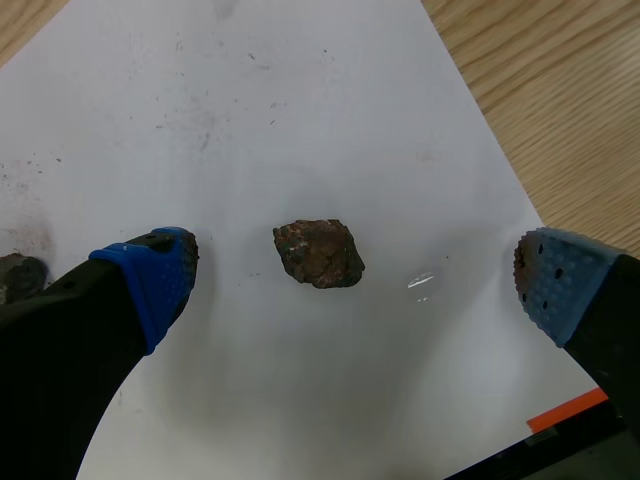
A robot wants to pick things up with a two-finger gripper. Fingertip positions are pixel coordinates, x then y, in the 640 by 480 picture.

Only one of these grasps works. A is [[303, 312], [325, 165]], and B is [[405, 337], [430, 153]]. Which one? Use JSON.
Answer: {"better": "A", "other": "misses"}

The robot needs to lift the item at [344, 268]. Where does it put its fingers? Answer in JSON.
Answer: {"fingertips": [[311, 298], [329, 185]]}

